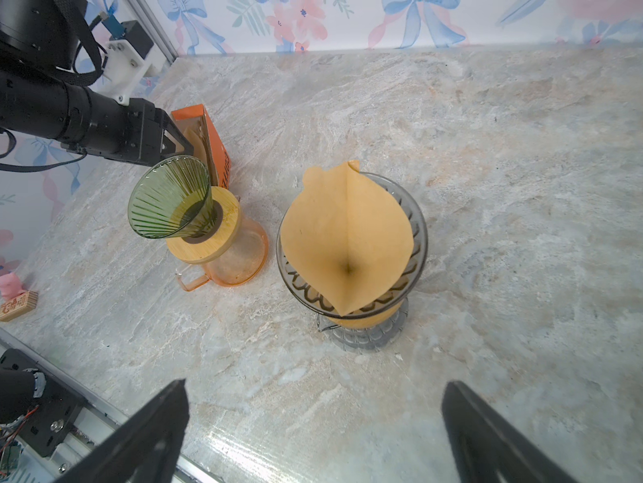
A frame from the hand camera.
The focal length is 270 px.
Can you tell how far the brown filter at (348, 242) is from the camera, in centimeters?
24.9cm
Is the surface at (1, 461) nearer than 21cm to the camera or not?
No
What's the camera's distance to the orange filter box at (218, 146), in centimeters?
46.0cm
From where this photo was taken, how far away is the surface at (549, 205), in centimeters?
35.1cm
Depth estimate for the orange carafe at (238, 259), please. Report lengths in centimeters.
38.7cm
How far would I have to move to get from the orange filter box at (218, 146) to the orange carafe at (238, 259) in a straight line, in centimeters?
19.9cm
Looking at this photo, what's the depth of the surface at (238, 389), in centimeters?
33.8cm
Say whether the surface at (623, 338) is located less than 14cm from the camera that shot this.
No
